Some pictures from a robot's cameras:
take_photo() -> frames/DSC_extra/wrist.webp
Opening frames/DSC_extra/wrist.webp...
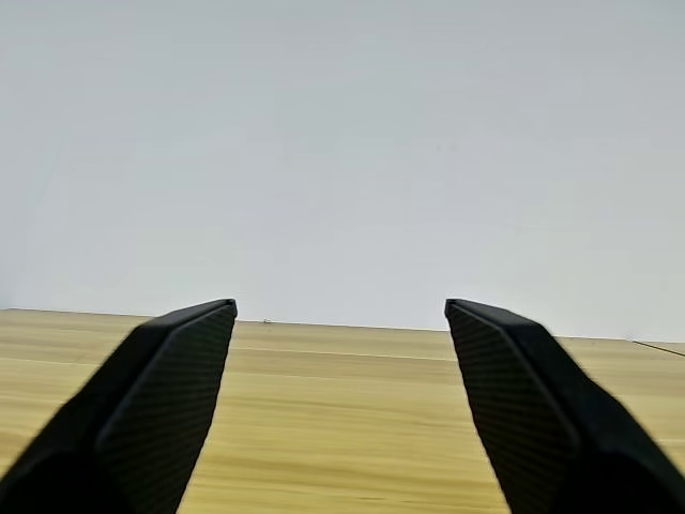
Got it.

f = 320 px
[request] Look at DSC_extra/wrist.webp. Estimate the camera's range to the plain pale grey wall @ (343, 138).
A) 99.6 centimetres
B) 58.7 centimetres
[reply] B) 58.7 centimetres
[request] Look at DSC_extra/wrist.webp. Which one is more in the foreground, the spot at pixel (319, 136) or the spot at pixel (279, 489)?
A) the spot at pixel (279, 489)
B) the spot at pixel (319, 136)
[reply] A) the spot at pixel (279, 489)
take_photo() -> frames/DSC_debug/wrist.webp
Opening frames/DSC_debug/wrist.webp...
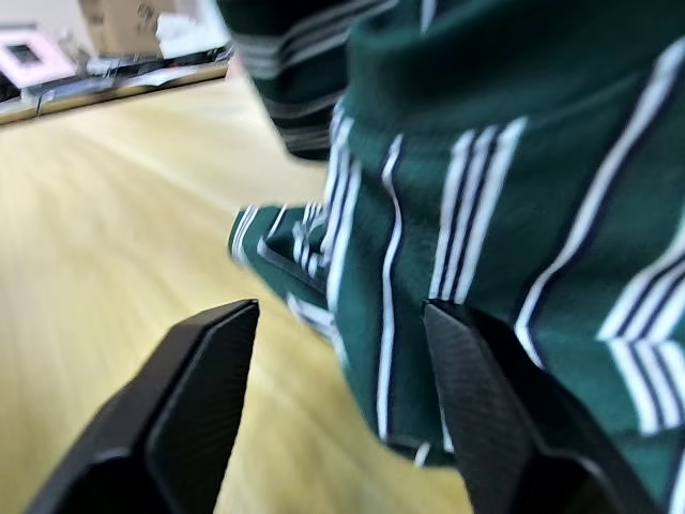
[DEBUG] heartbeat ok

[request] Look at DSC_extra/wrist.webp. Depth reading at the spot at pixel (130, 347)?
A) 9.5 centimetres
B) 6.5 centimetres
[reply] B) 6.5 centimetres
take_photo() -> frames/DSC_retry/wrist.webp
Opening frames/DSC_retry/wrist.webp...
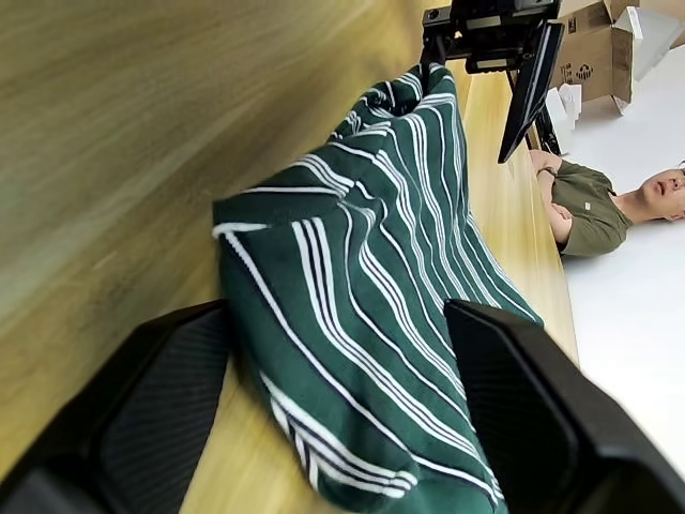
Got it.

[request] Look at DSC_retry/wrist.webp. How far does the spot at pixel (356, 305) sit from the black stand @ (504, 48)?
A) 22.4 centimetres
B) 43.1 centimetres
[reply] A) 22.4 centimetres
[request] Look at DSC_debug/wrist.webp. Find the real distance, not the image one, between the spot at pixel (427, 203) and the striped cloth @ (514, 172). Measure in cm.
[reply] 2.2 centimetres
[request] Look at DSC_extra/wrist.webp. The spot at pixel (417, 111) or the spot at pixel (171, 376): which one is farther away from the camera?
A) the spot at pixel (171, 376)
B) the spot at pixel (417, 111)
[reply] B) the spot at pixel (417, 111)
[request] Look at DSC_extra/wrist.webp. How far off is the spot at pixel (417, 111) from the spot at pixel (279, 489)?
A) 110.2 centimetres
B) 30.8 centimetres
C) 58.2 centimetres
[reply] C) 58.2 centimetres
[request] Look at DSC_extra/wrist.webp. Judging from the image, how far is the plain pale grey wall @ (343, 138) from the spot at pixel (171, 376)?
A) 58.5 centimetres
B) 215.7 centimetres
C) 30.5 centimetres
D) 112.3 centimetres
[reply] A) 58.5 centimetres
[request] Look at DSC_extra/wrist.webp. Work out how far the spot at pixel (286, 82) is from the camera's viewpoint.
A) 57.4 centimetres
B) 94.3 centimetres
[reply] A) 57.4 centimetres
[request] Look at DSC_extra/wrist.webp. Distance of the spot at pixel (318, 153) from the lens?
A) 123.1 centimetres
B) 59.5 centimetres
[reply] B) 59.5 centimetres
